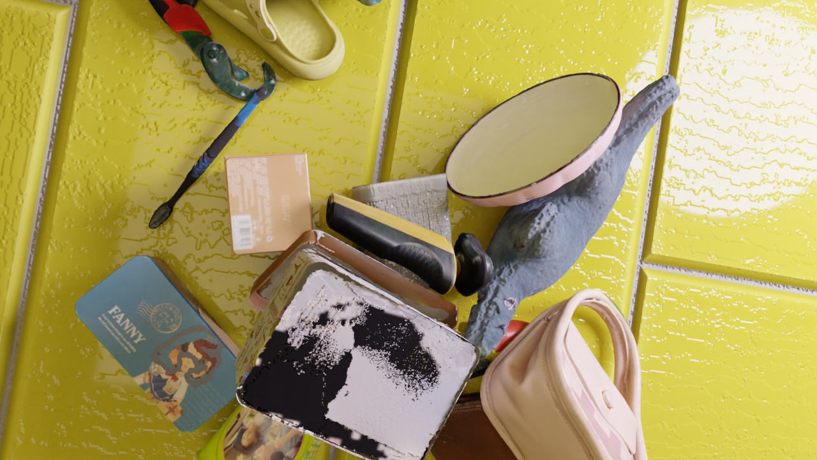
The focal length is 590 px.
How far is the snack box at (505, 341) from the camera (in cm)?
64.3
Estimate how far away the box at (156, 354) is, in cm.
58.6
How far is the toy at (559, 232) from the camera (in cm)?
61.7
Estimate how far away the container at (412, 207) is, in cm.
61.7
